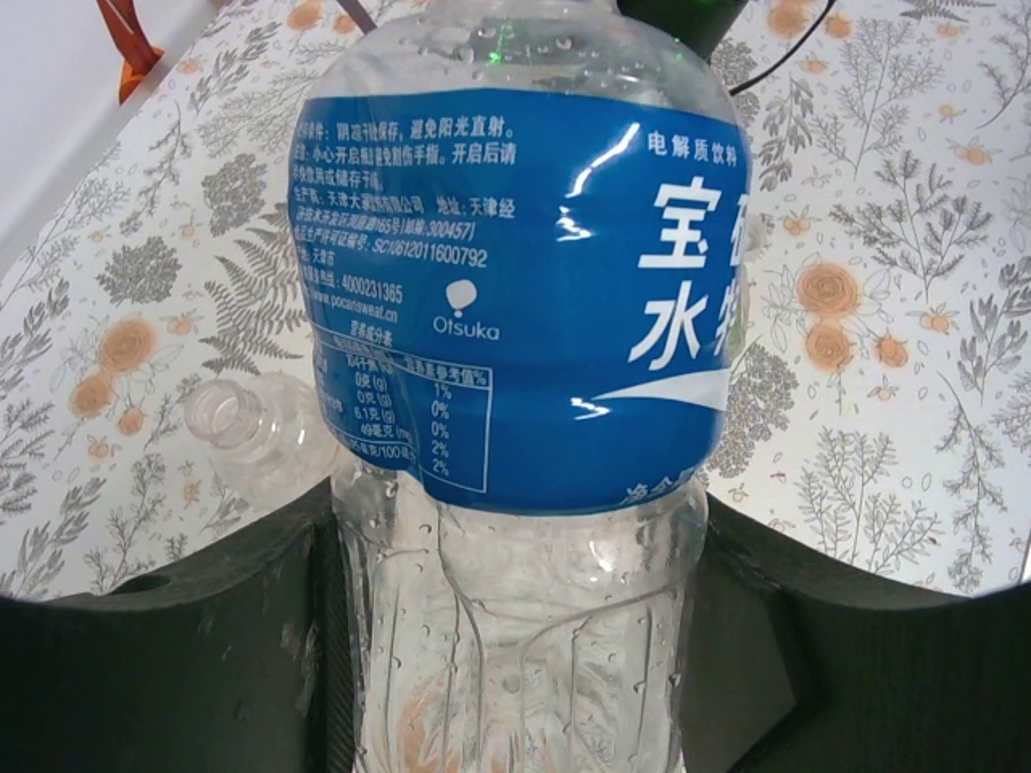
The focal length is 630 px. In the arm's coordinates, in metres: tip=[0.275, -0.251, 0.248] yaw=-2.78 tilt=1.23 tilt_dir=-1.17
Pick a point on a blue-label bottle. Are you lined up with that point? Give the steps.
Blue-label bottle: pixel (516, 308)
Spot straight below the gripper: (514, 467)
Offset right in the image ≈ 0.010 m
Offset up in the image ≈ -0.004 m
Image right, in the arm's axes = (cos(yaw), sin(yaw)) = (cos(-2.78), sin(-2.78)) = (-0.935, -0.354)
Image up, in the arm's axes = (-sin(yaw), cos(yaw)) = (0.354, -0.935)
Move = offset right × image right + offset up × image up = 0.010 × (-0.935, -0.354) + (-0.004) × (0.354, -0.935) = (-0.011, 0.000) m
Goal = tip + move = (0.275, -0.251) + (-0.011, 0.000) = (0.264, -0.251) m
Distance to move = √((-0.011)² + 0.000²) = 0.011 m
Lined up (within 0.02 m)? 0.011 < 0.02, so yes
